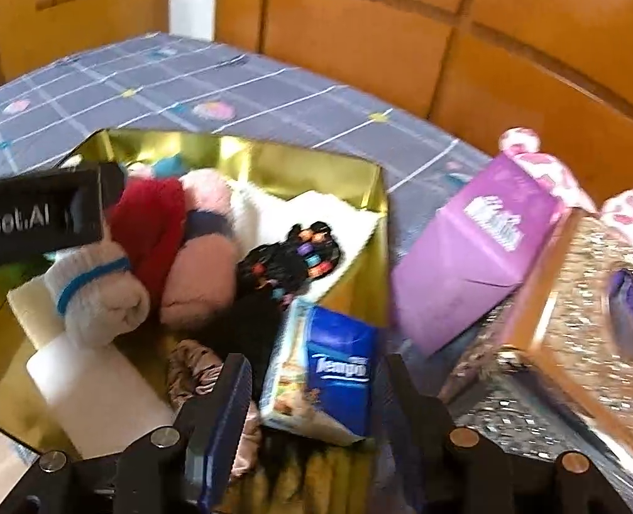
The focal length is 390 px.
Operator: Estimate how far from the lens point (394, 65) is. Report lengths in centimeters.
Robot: Along the camera's viewing axis, point (394, 65) is 53.8 centimeters out.
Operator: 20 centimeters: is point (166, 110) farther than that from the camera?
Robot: yes
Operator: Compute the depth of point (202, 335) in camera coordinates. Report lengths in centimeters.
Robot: The camera is separated from point (202, 335) by 21.0 centimeters.
